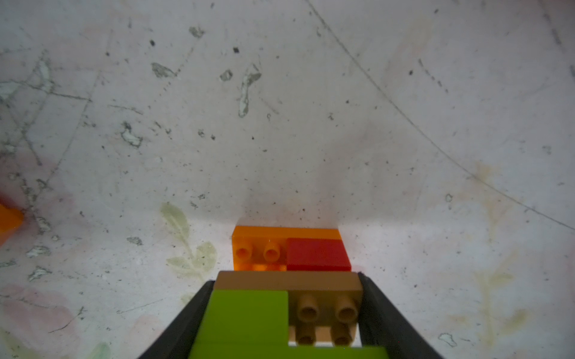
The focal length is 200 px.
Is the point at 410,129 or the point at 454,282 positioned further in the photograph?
the point at 454,282

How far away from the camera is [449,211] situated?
0.118m

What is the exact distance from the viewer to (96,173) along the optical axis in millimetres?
115

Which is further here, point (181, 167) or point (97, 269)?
point (97, 269)

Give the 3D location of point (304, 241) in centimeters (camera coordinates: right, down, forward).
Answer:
(1.1, 3.5, 11.4)

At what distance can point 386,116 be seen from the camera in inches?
4.01

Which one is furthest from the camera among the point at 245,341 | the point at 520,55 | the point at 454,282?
the point at 454,282

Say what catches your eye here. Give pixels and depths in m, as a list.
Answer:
- green brick [249, 320]: 0.073 m
- brown brick [324, 305]: 0.086 m
- red brick [316, 253]: 0.107 m
- long orange brick [258, 246]: 0.118 m

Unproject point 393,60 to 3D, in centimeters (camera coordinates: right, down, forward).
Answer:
(5.1, -5.0, 9.4)

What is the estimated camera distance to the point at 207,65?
0.096 metres

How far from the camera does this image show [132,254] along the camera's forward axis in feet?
0.438

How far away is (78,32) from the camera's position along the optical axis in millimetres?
93

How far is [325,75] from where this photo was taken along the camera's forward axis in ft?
0.316

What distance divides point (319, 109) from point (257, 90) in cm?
3.2

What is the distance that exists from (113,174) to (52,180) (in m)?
0.038

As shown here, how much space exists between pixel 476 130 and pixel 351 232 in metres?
0.081

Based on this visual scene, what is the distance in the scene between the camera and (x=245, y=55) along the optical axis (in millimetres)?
94

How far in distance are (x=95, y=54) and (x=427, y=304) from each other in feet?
0.788
